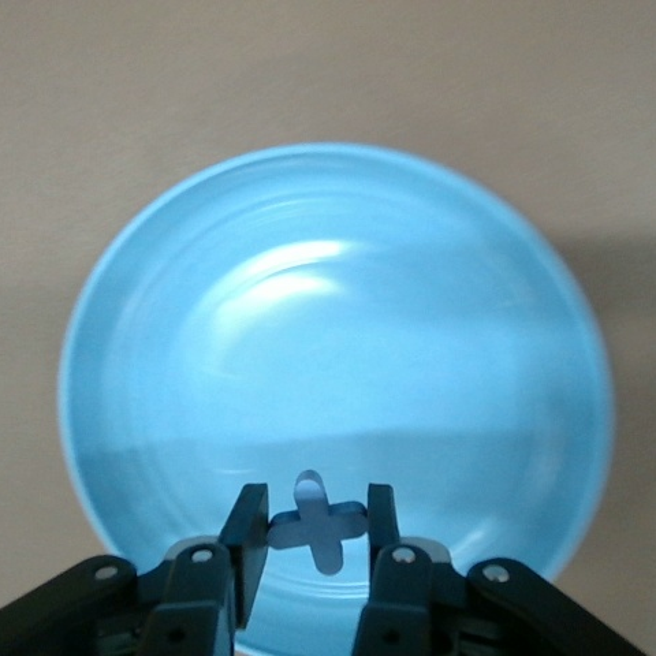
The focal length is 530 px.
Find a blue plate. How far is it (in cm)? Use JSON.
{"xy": [339, 310], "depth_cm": 20.3}
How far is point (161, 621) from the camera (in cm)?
8.9
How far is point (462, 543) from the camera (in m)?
0.210
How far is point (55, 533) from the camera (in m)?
0.241
